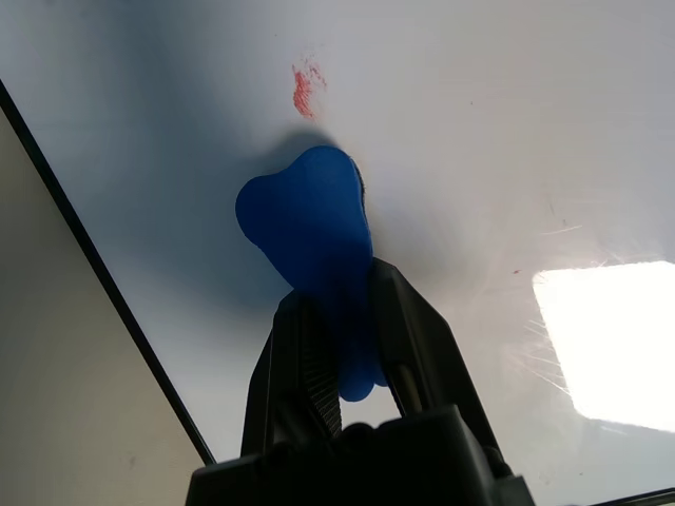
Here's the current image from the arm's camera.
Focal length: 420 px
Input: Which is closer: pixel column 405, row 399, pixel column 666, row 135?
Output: pixel column 405, row 399
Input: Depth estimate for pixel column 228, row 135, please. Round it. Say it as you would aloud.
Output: five inches
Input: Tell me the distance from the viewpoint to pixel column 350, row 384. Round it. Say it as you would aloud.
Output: five inches
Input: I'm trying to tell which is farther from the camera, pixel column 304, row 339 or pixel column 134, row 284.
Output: pixel column 134, row 284
